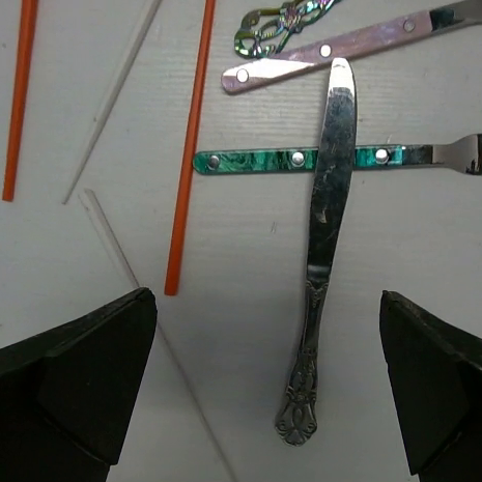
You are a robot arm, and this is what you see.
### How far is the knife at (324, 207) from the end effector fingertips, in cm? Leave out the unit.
9.4

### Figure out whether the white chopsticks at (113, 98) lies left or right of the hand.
left

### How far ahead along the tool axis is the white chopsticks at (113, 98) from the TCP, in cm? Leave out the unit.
12.3

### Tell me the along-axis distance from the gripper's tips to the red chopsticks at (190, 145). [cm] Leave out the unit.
10.7

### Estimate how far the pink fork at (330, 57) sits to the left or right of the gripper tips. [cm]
right 3.1

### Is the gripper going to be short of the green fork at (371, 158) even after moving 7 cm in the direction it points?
Yep.

